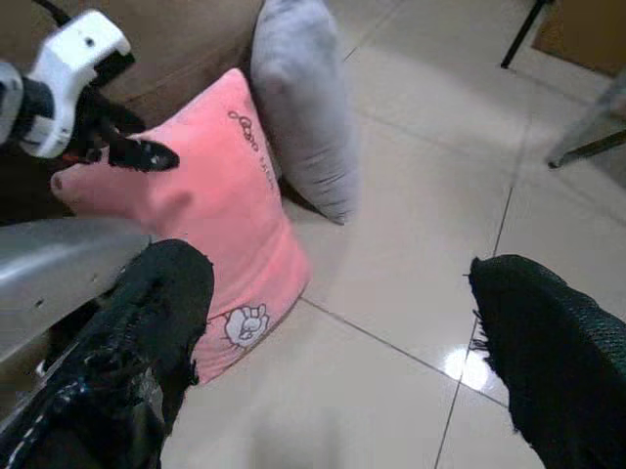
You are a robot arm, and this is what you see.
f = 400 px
Straight-line distance, the pink pillow at (x=210, y=220) to point (x=384, y=215): 45.9 centimetres.
From the look of it, the pink pillow at (x=210, y=220) is 50.5 centimetres from the camera.
Looking at point (x=290, y=53) and point (x=384, y=215), the camera sits closer to point (x=290, y=53).
